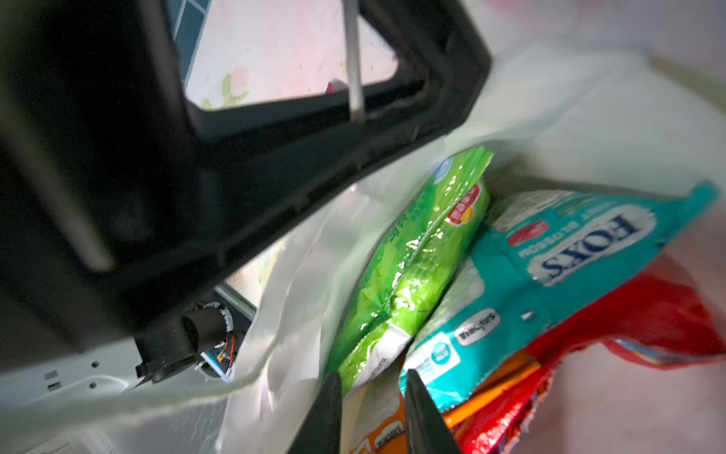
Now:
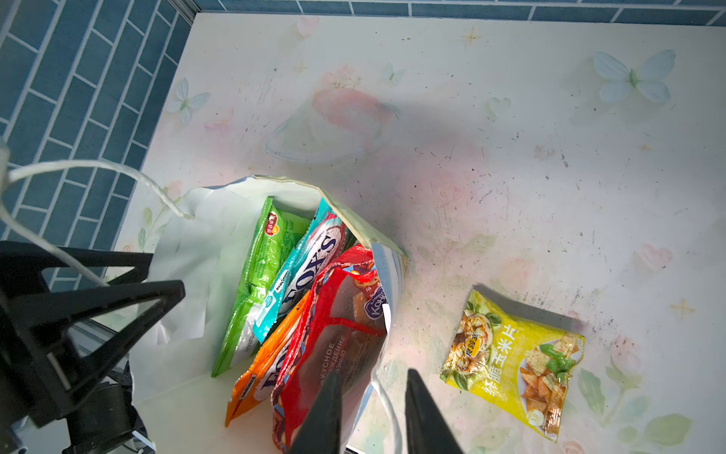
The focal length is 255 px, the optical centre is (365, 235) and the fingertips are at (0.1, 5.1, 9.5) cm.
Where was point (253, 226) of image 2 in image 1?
[414, 191]
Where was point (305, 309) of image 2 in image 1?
[520, 398]
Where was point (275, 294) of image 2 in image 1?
[456, 346]
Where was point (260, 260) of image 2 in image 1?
[421, 262]
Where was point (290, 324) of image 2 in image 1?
[484, 408]
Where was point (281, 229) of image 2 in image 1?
[477, 216]
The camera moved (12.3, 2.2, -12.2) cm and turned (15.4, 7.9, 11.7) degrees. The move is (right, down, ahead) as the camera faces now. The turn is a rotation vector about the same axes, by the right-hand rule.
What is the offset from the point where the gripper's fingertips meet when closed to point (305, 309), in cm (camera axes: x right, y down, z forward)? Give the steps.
Match in image 1: (520, 398)
Lens distortion: small
Without the rotation = (520, 398) rotated by (-15.4, -7.9, -11.7) degrees = (542, 455)
Disparity in x = 542 − 305 = 237 px
Pixels from centre = 542 − 365 = 177 px
Depth = (focal length × move right − pixels from centre × move ahead) ÷ disparity = (255 × 12.3 − 177 × (-12.2)) ÷ 237 = (3136.5 − (-2159.4)) ÷ 237 = 5295.9 ÷ 237 = 22.3 cm
Right of the camera ≈ -5.3 cm
Down from the camera ≈ 6.1 cm
From the fingertips = (right, down, depth) − fingertips = (-5.3, 6.1, 22.3) − (0.1, 5.1, 9.5) = (-5.4, 1.0, 12.8) cm
Is that point where the fingertips would close? no
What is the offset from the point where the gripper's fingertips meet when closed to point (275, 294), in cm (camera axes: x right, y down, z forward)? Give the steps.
Match in image 1: (456, 346)
Lens distortion: small
Without the rotation = (456, 346) rotated by (-15.4, -7.9, -11.7) degrees = (459, 411)
Disparity in x = 459 − 275 = 184 px
Pixels from centre = 459 − 365 = 94 px
Depth = (focal length × move right − pixels from centre × move ahead) ÷ disparity = (255 × 12.3 − 94 × (-12.2)) ÷ 184 = (3136.5 − (-1146.8)) ÷ 184 = 4283.3 ÷ 184 = 23.3 cm
Right of the camera ≈ -8.3 cm
Down from the camera ≈ 5.1 cm
From the fingertips = (right, down, depth) − fingertips = (-8.3, 5.1, 23.3) − (0.1, 5.1, 9.5) = (-8.4, 0.0, 13.8) cm
Is that point where the fingertips would close? no
